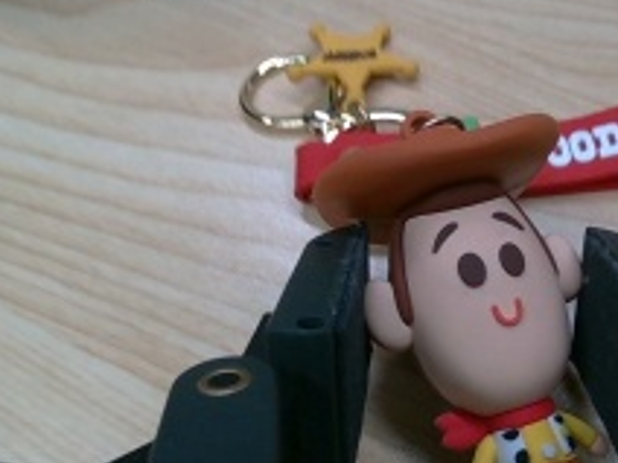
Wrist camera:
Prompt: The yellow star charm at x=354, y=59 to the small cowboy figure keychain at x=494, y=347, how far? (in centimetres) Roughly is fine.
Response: roughly 9cm

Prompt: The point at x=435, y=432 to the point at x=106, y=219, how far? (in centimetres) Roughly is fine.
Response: roughly 8cm

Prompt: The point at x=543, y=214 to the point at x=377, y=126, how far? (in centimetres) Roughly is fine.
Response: roughly 4cm

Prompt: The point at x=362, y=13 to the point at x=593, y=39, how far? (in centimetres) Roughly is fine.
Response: roughly 6cm

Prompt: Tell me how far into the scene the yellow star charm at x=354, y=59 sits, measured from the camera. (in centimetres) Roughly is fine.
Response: Its depth is about 15cm.

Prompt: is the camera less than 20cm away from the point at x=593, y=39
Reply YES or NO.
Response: YES

